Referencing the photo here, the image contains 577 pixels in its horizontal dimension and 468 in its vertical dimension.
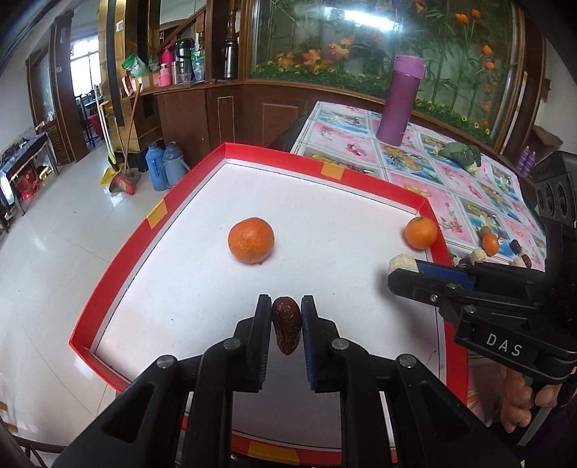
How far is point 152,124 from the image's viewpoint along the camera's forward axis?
4.996ft

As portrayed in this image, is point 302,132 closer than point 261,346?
No

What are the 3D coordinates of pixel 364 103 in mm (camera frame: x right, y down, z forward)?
(459, -823, 1052)

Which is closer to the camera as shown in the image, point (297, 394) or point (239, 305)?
point (297, 394)

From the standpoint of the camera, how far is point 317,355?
0.248 feet

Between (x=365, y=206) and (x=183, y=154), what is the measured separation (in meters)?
1.477

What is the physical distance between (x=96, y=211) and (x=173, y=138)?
2.918ft

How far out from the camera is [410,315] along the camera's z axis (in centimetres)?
15.6

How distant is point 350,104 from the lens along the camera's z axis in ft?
3.547

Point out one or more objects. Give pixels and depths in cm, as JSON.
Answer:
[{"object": "wrinkled dark-red date", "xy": [286, 329], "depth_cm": 11.5}, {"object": "red-rimmed white tray", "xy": [180, 202], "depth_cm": 19.2}]

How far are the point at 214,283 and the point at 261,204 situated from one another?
9.7 cm

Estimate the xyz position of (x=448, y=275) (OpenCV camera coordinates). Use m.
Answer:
(0.118, 0.023, 0.130)

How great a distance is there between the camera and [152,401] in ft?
0.148

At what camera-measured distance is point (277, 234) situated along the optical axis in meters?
0.193

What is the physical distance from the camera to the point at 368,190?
24.9 cm

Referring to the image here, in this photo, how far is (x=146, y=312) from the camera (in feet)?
0.426

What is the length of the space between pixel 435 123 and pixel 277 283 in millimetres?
1449

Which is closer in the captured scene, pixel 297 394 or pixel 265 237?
pixel 297 394
